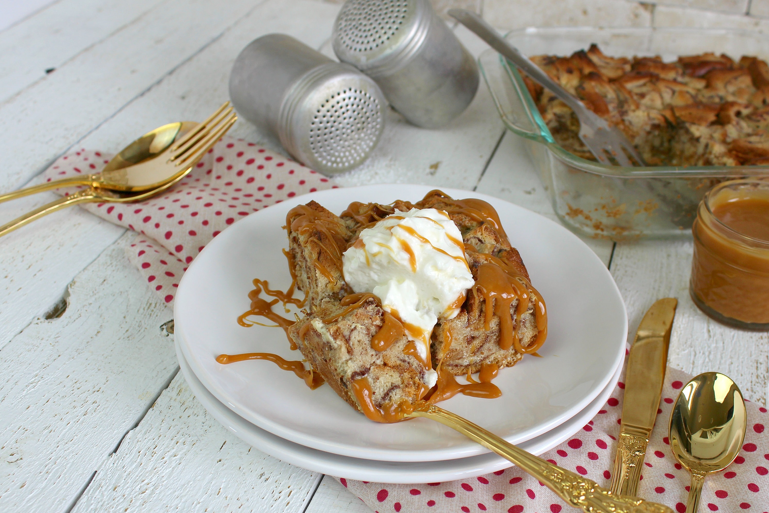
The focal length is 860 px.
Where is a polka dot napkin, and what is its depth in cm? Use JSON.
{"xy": [195, 203], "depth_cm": 47.8}
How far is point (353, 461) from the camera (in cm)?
33.5
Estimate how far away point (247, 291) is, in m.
0.409
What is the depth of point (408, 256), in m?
0.362
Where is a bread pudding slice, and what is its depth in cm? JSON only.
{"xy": [478, 317], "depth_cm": 36.9}
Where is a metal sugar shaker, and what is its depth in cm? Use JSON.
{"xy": [309, 102], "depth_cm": 51.9}
